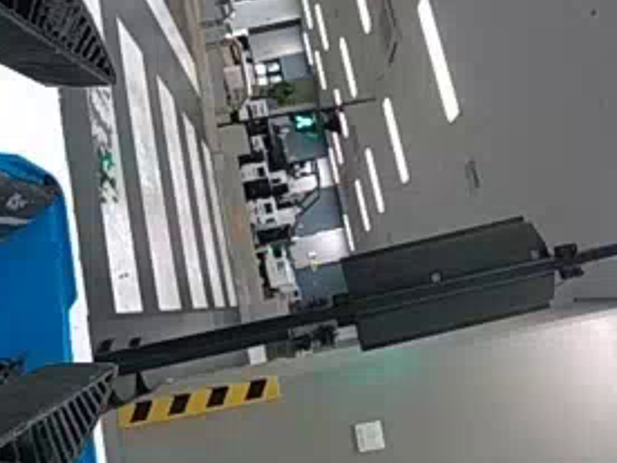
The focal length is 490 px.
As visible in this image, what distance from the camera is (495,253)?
1737 millimetres

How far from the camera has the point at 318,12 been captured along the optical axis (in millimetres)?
7480

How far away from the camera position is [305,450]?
2.28m

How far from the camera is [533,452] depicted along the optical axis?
2.27 metres

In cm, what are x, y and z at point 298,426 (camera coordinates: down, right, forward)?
(91.6, -5.0, 230.1)

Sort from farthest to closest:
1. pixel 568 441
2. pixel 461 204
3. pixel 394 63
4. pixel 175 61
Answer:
pixel 394 63 → pixel 175 61 → pixel 461 204 → pixel 568 441

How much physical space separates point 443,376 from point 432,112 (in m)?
3.53

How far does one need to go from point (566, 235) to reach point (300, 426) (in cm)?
208.3

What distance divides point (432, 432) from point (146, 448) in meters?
1.35

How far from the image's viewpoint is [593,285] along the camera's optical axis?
9.690 feet

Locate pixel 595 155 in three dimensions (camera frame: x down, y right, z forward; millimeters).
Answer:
(-422, 1584, 2707)

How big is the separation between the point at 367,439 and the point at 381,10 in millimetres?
5459

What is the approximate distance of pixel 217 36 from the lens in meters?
7.57

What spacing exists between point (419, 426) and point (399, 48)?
4.74 m

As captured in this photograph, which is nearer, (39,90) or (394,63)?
(39,90)

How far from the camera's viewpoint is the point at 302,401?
7.609 ft

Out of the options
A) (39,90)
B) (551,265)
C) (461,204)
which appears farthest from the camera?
(461,204)

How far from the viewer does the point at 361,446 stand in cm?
228.2

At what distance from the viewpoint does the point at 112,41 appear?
334.1 cm

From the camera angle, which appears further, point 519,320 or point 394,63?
point 394,63

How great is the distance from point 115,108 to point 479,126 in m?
2.90

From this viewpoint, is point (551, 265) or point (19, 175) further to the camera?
point (551, 265)

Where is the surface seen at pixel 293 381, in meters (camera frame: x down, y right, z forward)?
(0.716, -0.072, 2.336)
